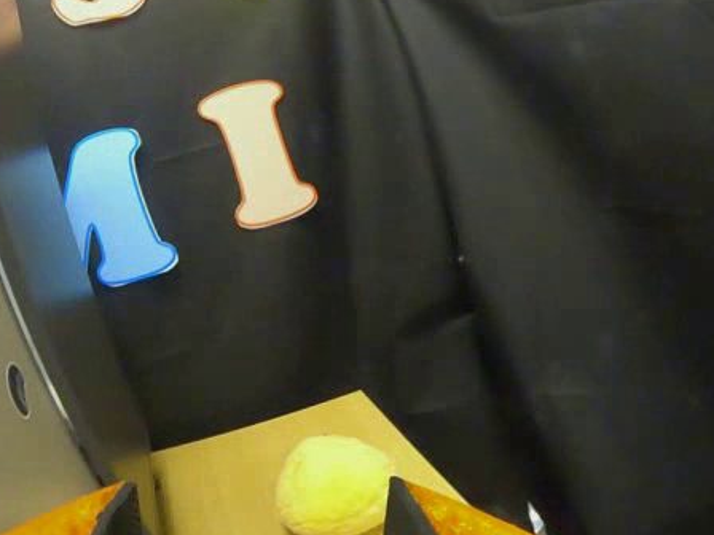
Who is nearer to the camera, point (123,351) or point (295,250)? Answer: point (123,351)
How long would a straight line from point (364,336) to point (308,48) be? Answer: approx. 66.6 centimeters
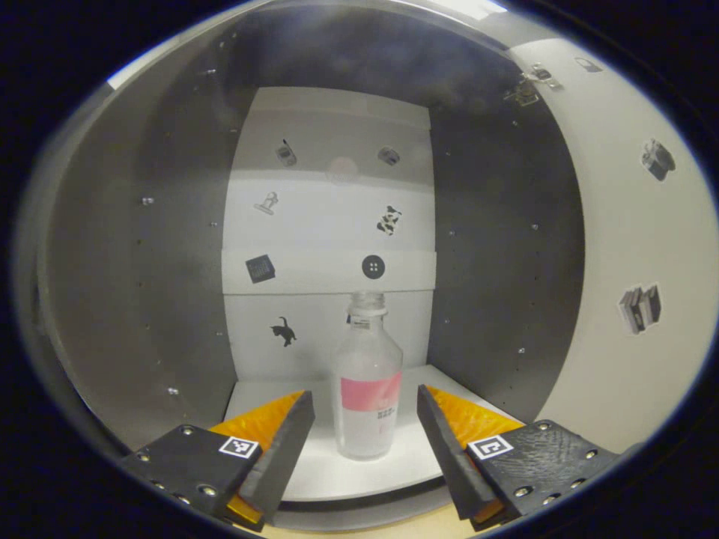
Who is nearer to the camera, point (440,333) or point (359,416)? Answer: point (359,416)
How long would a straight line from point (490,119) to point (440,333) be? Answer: approx. 41.5 centimeters
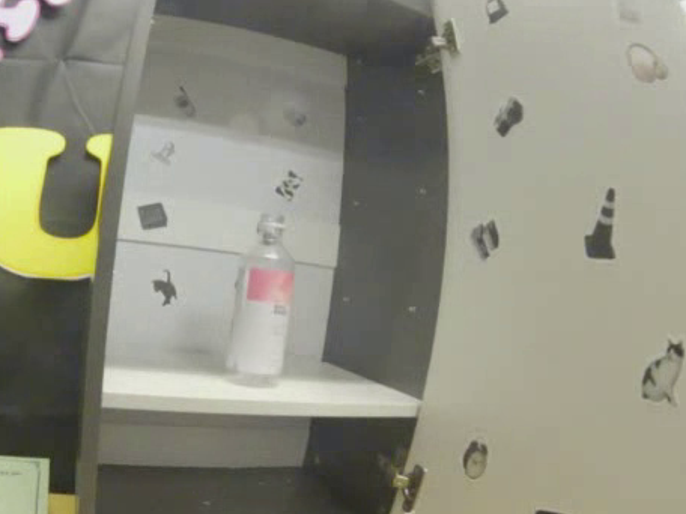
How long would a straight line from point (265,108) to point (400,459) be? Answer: approx. 61.9 centimeters
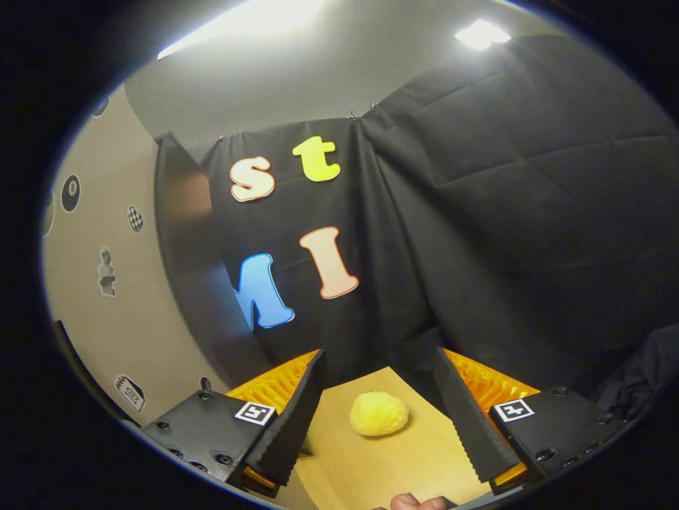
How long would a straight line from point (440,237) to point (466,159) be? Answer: approx. 32.0 centimeters
